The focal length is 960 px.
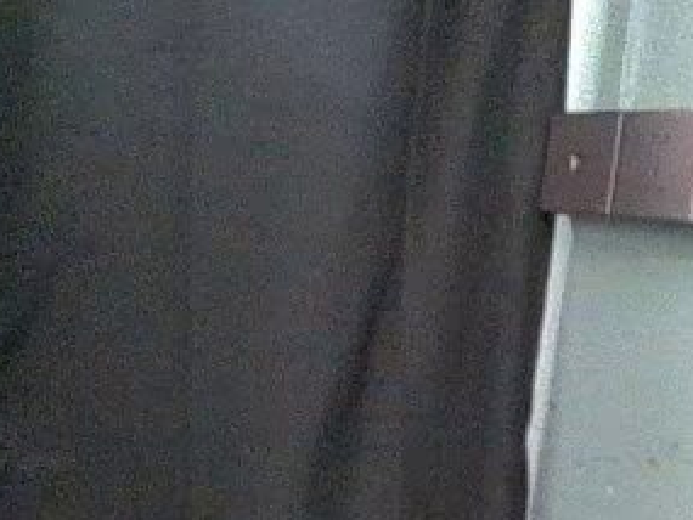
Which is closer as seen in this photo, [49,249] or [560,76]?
[49,249]

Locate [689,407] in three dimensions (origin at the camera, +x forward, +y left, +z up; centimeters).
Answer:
(75.2, -28.0, -11.9)

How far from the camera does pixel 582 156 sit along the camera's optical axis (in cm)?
82.0

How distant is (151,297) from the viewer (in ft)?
2.639

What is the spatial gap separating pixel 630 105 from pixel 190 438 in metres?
0.476

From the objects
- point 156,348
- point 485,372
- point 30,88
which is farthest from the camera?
point 485,372

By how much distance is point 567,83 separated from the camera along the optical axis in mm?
867

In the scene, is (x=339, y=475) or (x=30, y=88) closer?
(x=30, y=88)

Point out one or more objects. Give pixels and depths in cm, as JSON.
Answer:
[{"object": "socket panel", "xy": [689, 166], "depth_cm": 72.5}]

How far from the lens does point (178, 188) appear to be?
80.1 centimetres

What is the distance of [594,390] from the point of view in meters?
0.841

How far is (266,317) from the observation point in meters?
0.834

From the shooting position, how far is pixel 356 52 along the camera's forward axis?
0.829 metres

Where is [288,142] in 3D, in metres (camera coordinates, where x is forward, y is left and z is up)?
(0.822, 0.047, 0.096)

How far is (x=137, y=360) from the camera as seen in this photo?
807 millimetres

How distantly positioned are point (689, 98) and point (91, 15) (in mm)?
472

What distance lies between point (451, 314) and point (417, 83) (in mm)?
204

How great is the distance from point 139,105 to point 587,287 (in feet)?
1.352
